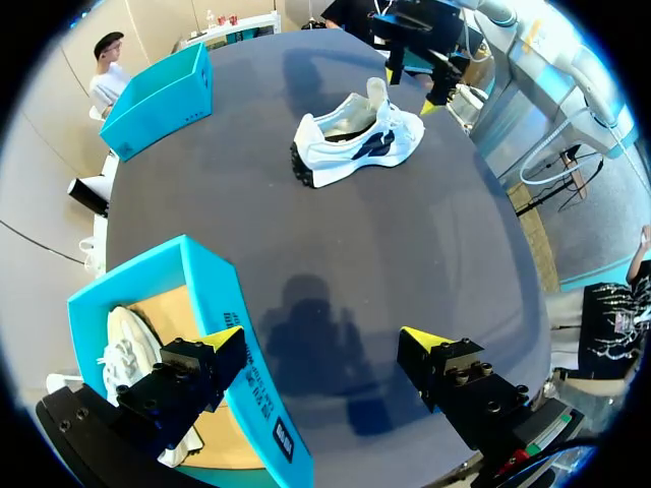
Operator: The point at [490, 242] is how far from the camera? Roughly is fine.
Robot: 35 cm.
Operator: Please determine how far apart the point at [431, 145] and the point at [490, 242] are. Roughly is fine.
Robot: 25 cm.
Operator: which is deeper the point at [306, 433] or the point at [343, 112]
Robot: The point at [343, 112].
